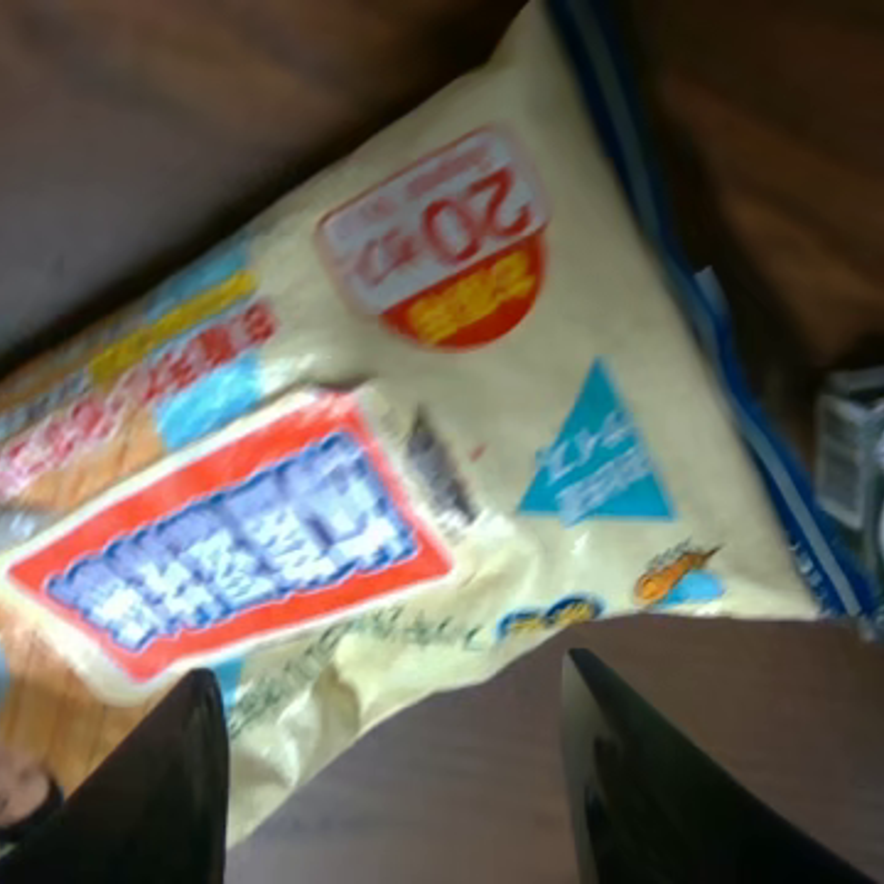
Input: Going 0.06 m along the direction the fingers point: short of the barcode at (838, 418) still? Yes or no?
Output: Yes.
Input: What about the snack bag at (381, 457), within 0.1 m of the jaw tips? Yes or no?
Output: Yes.
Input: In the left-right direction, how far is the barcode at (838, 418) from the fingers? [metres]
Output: right 0.11
